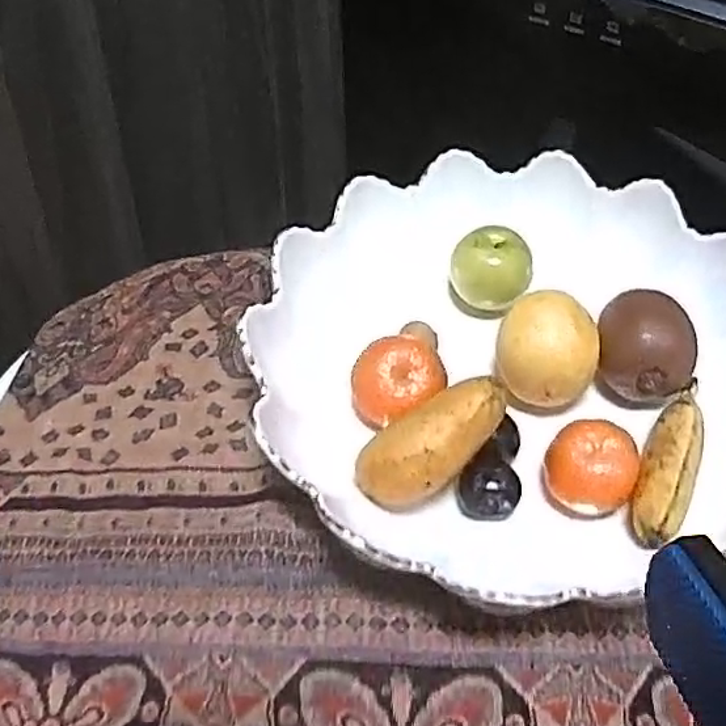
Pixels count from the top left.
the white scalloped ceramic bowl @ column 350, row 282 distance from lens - 442 millimetres
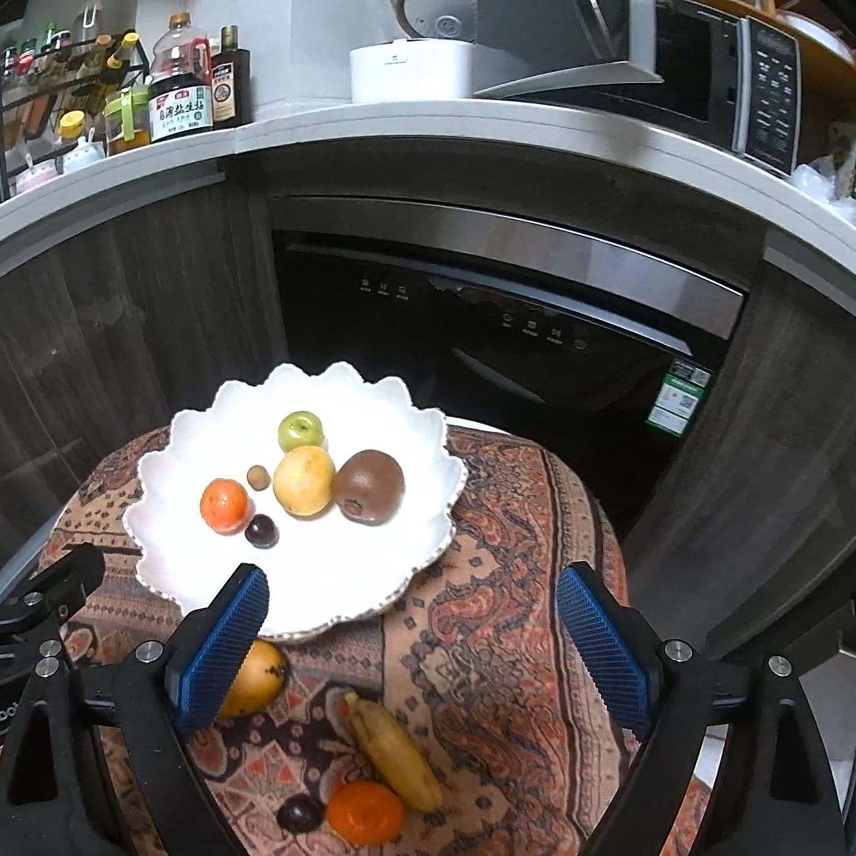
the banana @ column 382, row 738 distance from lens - 208 millimetres
